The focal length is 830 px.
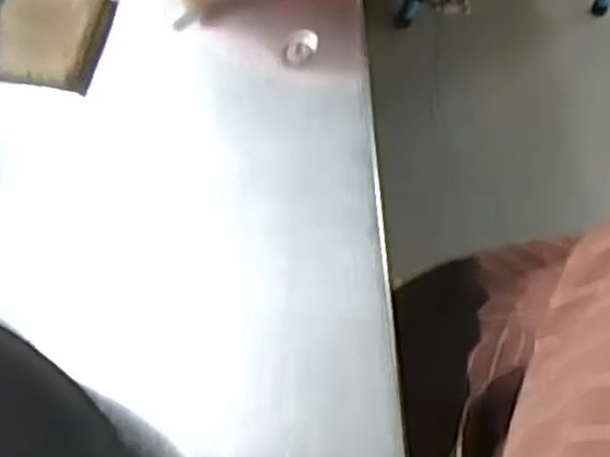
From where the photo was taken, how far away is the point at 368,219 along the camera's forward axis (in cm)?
35.5

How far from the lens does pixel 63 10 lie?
0.39 metres

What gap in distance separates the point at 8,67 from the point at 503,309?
0.28m

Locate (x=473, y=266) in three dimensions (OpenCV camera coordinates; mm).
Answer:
(102, 23, 503)

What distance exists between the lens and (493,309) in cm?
46.4

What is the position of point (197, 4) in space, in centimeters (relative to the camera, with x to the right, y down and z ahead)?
(-5.1, -10.5, 39.9)

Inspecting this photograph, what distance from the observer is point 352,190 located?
36.6cm

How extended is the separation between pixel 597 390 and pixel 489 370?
22.2 centimetres

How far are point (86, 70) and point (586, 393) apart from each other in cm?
28.1

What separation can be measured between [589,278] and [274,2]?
254 millimetres

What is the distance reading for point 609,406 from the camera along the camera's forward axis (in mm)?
188

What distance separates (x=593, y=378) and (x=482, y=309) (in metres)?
0.28

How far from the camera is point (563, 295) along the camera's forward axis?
257 mm

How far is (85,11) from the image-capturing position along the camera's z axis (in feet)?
1.29

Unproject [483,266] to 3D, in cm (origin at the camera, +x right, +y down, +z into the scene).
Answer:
(10.8, 2.3, 49.9)

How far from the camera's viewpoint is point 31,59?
38.5 cm

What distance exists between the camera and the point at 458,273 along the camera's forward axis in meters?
0.51
